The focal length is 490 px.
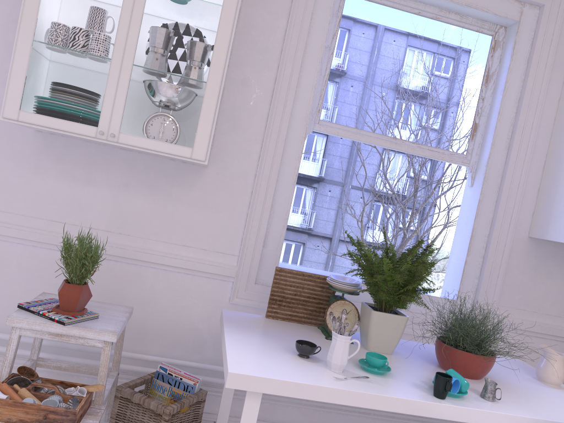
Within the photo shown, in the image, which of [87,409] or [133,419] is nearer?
[87,409]

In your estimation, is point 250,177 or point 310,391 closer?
point 310,391

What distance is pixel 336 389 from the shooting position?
1.53 m

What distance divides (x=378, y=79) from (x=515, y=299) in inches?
56.8

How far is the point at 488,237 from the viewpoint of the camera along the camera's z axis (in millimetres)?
2710

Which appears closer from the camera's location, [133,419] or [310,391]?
[310,391]

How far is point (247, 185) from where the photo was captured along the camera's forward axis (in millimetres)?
2465

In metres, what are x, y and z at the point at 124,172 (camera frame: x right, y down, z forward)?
(-0.77, -0.19, 2.37)

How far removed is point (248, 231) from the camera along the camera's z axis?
2471 millimetres

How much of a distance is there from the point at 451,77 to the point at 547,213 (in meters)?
0.91

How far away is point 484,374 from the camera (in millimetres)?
1927

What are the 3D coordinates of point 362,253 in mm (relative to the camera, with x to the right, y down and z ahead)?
(323, 167, 1956)

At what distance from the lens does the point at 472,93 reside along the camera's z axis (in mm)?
2767

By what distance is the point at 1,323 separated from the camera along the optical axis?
2334 millimetres

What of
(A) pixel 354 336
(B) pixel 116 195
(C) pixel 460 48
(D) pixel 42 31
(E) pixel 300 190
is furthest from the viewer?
(E) pixel 300 190

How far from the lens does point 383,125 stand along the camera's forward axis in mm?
2702

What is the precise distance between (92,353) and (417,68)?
2274 mm

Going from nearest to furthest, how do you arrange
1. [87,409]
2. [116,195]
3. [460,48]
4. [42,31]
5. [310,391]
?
[310,391] → [87,409] → [42,31] → [116,195] → [460,48]

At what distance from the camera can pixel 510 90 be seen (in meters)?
2.68

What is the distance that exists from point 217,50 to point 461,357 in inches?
61.8

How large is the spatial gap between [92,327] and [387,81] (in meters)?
1.93

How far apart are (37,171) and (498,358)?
2.38 meters

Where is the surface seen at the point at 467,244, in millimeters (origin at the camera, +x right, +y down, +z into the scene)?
(1031, 182, 2717)
